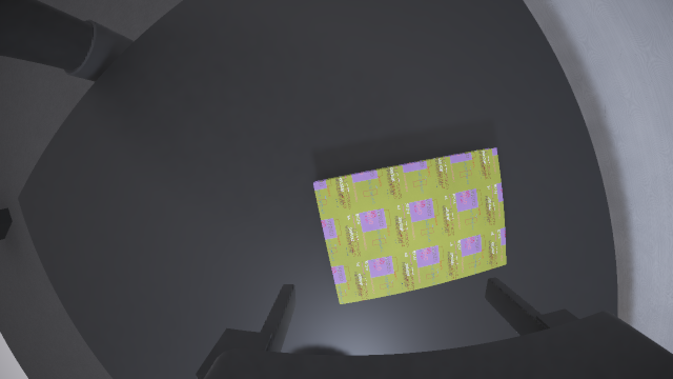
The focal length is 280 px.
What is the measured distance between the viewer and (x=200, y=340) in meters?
0.321

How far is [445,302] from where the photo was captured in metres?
0.303

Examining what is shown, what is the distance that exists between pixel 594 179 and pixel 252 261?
463 millimetres

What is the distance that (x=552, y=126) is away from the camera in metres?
0.275

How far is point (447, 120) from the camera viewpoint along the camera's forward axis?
28.0 cm

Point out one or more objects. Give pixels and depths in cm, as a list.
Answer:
- book (413,224): 27.5 cm

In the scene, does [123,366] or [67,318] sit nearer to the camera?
[123,366]

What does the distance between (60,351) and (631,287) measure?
3.211 meters

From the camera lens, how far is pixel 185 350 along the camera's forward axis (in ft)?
1.065

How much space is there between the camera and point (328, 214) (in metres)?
0.277

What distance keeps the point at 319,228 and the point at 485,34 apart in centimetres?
29.5

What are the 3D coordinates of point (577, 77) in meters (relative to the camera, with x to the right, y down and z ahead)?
(0.527, -0.245, 0.428)

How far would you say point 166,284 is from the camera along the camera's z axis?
31.3 centimetres

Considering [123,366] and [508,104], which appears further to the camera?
[123,366]

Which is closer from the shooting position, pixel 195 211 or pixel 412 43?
pixel 412 43

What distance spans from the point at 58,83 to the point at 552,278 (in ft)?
6.837

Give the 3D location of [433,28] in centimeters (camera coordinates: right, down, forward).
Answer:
(10.8, -17.8, 26.8)

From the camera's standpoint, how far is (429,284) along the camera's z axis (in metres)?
0.282
